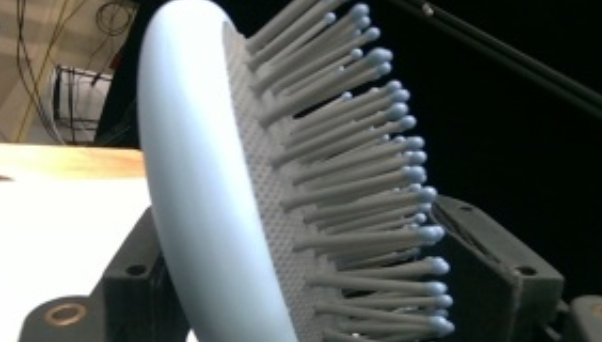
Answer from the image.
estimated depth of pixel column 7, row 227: 36.3 centimeters
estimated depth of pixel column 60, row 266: 36.1 centimeters
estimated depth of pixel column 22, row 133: 155.2 centimeters
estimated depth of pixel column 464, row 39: 111.2 centimeters
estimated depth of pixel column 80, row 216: 42.9 centimeters
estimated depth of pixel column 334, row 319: 8.3 centimeters
